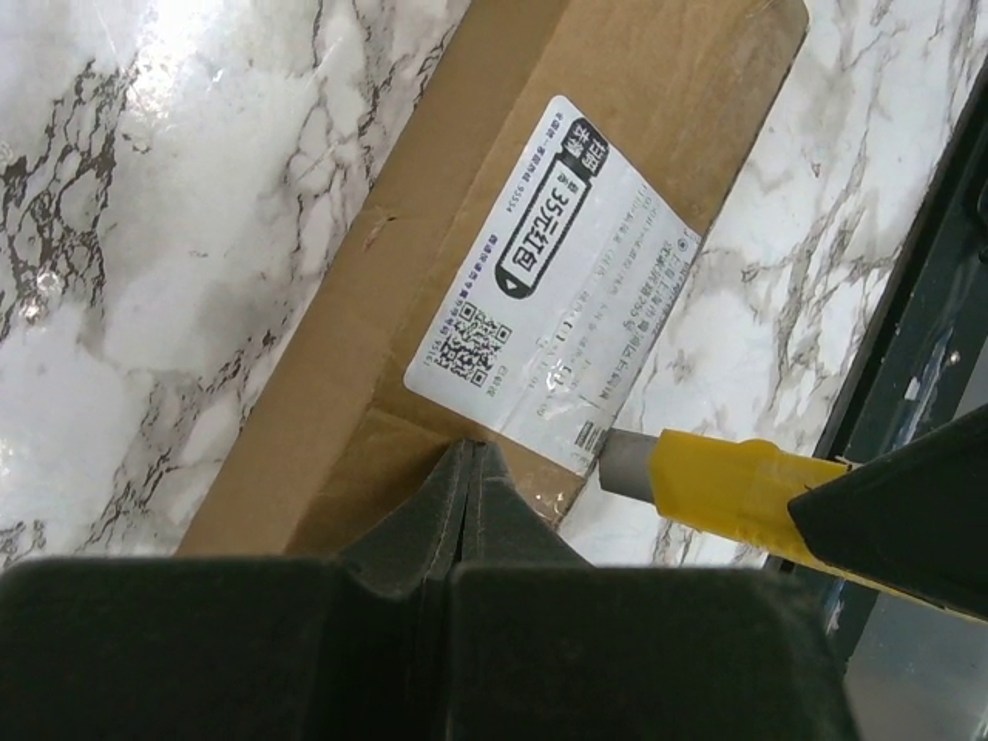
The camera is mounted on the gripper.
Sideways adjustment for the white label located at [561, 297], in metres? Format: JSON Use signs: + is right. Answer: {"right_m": 0.022}
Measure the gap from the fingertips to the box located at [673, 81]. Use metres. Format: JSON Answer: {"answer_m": 0.108}
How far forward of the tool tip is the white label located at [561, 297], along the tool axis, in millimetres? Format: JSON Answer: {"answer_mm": 31}
